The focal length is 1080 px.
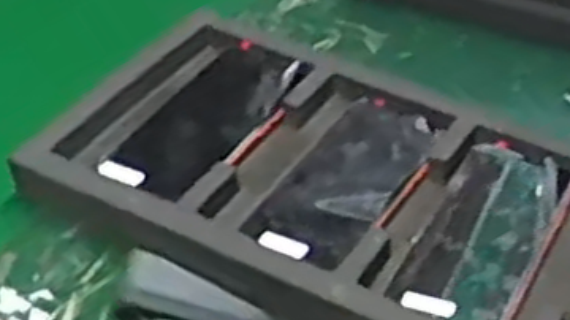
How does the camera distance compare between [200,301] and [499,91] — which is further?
[499,91]

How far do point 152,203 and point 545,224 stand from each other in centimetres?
25.4

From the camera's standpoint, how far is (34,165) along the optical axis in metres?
0.721

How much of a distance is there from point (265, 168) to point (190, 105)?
0.109m

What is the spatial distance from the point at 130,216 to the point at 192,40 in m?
0.217

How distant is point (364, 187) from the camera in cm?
72.5

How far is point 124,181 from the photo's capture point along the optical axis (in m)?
0.733

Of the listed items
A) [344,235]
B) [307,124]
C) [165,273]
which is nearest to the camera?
[165,273]

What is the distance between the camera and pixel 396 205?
2.308ft

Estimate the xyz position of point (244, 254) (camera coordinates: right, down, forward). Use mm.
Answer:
(-24, 57, 658)

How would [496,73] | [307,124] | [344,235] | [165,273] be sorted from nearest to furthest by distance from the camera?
[165,273], [344,235], [307,124], [496,73]

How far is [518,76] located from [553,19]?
6.2cm

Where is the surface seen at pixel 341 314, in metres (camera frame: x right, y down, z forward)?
(0.033, 0.089, 0.625)

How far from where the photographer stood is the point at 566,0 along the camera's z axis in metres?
0.869

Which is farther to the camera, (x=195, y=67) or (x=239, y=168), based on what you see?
(x=195, y=67)

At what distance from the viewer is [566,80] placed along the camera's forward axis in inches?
33.50

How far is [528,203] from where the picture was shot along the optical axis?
28.06 inches

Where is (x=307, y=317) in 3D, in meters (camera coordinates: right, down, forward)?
(0.013, 0.091, 0.628)

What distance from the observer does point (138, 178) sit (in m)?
0.734

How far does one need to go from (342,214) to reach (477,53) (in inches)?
9.59

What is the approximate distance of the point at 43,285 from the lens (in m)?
0.683

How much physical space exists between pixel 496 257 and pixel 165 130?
0.259 m

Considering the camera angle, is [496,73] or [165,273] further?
[496,73]
